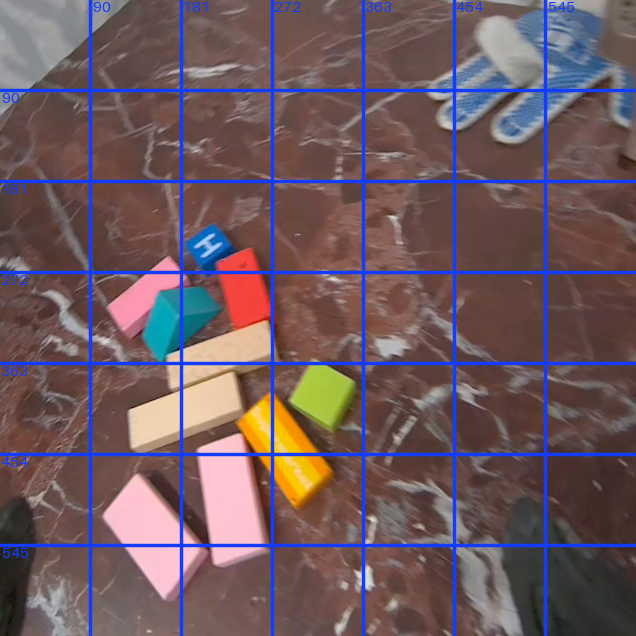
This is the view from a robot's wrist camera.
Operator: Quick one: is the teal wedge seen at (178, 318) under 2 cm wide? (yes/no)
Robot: no
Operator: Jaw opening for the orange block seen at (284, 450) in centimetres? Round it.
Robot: about 3 cm
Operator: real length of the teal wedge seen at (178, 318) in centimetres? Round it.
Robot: about 6 cm
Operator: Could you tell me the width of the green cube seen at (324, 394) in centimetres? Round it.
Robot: about 3 cm
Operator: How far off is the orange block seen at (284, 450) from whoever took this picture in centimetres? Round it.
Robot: about 28 cm
